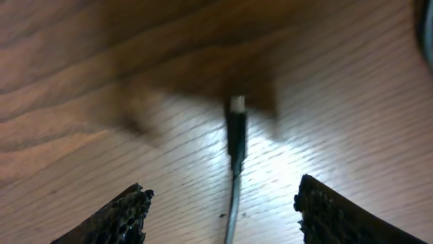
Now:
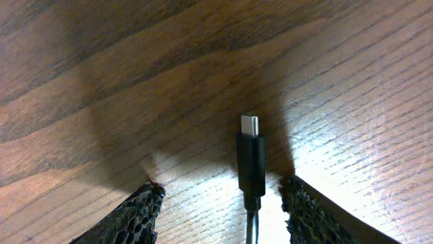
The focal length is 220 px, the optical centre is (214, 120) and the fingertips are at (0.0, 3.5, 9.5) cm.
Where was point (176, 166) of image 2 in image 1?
[176, 137]
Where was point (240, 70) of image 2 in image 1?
[232, 62]
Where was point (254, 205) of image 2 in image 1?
[237, 165]
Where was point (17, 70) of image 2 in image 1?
[58, 52]
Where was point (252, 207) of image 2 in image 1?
[236, 167]
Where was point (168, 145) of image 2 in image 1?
[172, 118]
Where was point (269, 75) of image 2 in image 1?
[255, 67]
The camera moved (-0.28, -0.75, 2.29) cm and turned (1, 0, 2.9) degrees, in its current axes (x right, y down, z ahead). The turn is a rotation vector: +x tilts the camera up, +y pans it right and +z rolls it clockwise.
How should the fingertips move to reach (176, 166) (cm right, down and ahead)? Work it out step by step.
In image 1: (176, 137)
Lens distortion: small
Corrected for the turn = (176, 137) rotated by (-1, 0, -2.9) degrees = (177, 143)
Shift in y = 143 - 166 = -23 px
Pixels from centre = 143 - 120 = 23 px
Depth = (focal length × move down - pixels from centre × move ahead) / shift = (220 × (-0.75) - 23 × 2.29) / (-23) = (-165 - 52.67) / (-23) = -217.67 / (-23) = 9.5 cm
Right of the camera = (x - centre x) × depth / focal length = (176 - 214) × 9.5 / 220 = -1.6 cm
Down from the camera = (y - centre y) × depth / focal length = (166 - 120) × 9.5 / 220 = 2.0 cm
Offset = (right, down, depth) - fingertips = (-1.6, 2.0, 9.5) - (0.0, 3.5, 9.5) = (-1.6, -1.5, 0.0) cm
If I closed now, would that point be between the fingertips? maybe
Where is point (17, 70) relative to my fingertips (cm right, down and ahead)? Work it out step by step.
In image 1: (58, 52)
Lens distortion: small
Corrected for the turn = (58, 52) rotated by (-1, 0, -2.9) degrees = (56, 64)
Shift in x = 56 - 17 = 39 px
Pixels from centre = 56 - 214 = -158 px
Depth = (focal length × move right - pixels from centre × move ahead) / shift = (220 × (-0.28) - (-158) × 2.29) / 39 = (-61.6 - (-361.82)) / 39 = 300.22 / 39 = 7.7 cm
Right of the camera = (x - centre x) × depth / focal length = (17 - 214) × 7.7 / 220 = -6.9 cm
Down from the camera = (y - centre y) × depth / focal length = (70 - 120) × 7.7 / 220 = -1.8 cm
Offset = (right, down, depth) - fingertips = (-6.9, -1.8, 7.7) - (0.0, 3.5, 9.5) = (-6.9, -5.3, -1.8) cm
If I closed now, would that point be between the fingertips? no
